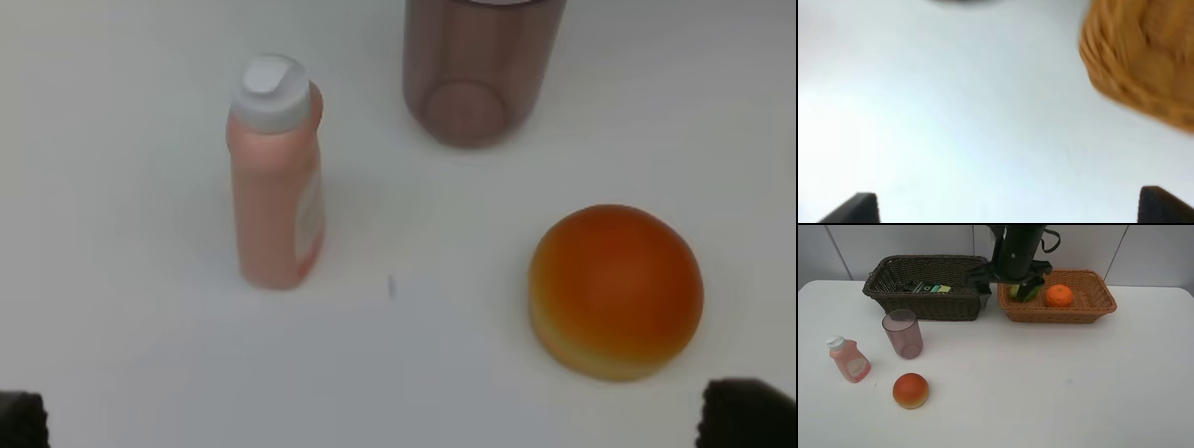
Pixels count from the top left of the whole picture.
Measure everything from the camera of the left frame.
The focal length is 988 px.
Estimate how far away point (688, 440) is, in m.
0.383
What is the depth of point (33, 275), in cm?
41.9
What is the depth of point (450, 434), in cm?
38.2
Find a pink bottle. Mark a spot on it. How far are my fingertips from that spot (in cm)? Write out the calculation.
Where the fingertips would meet: pixel (370, 418), depth ≈ 12.4 cm
Pink bottle: pixel (277, 178), depth ≈ 35.2 cm
Forward = object depth - fingertip depth = 35.2 - 12.4 = 22.8 cm
Right of the fingertips ≈ -2.7 cm
Down from the fingertips ≈ -2.9 cm
Total distance = √(forward² + right² + down²) = √(22.8² + (-2.7)² + (-2.9)²) = 23.1 cm
